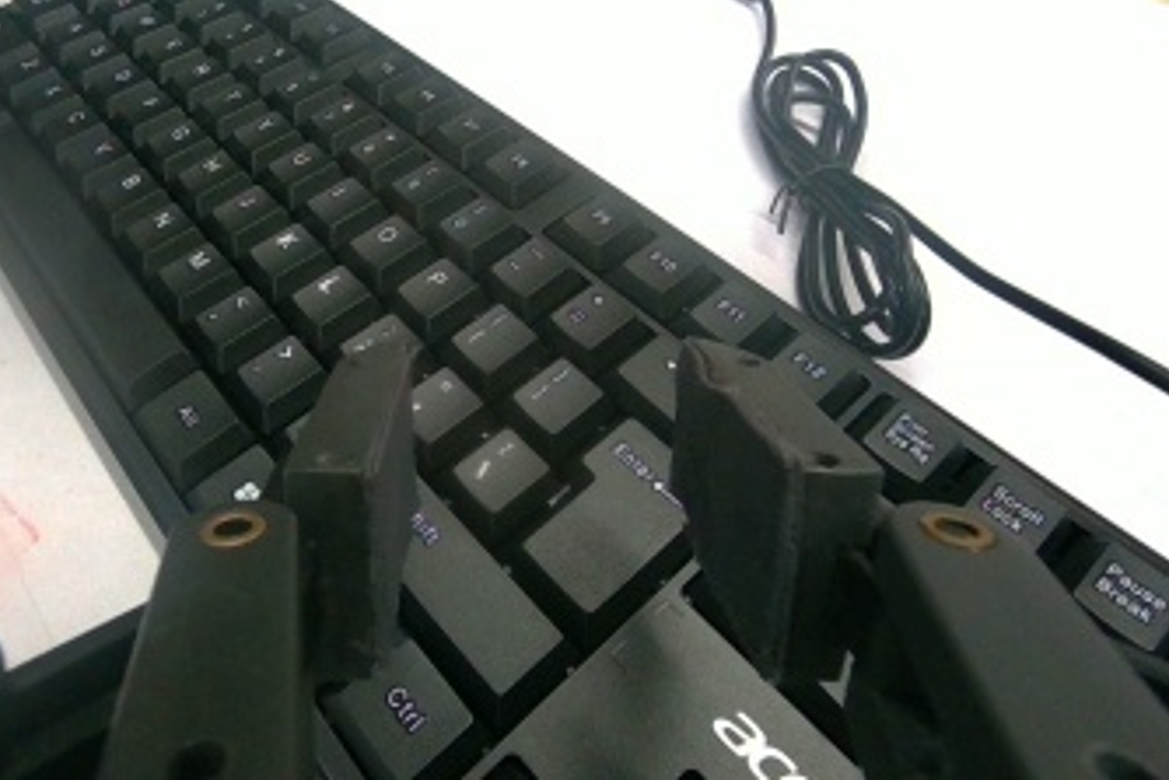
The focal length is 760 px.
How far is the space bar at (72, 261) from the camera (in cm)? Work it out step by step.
Real size ~ 1.7 cm
Edge pixels: (43, 282), (104, 241)
Apparent size = sqrt((104 - 43)**2 + (282 - 241)**2) = 73 px
Distance = focal length * real size / apparent size = 760 * 1.7 / 73 = 17.7 cm
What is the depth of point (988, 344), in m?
0.177
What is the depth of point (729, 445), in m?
0.083
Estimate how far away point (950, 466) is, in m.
0.137
